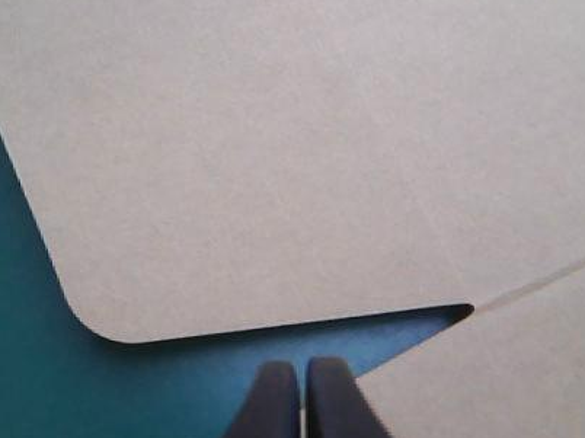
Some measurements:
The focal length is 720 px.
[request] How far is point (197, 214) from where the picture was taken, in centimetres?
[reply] The scene depth at point (197, 214) is 21.2 cm.
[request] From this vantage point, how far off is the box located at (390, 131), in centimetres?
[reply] The image puts the box located at (390, 131) at a depth of 22.3 cm.
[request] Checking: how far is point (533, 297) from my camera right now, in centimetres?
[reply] The image puts point (533, 297) at a depth of 20.9 cm.
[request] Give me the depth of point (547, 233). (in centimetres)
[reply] By my estimate, point (547, 233) is 21.5 cm from the camera.
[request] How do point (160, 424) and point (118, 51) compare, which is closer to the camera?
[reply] Of point (160, 424) and point (118, 51), the one in front from the camera's view is point (160, 424).
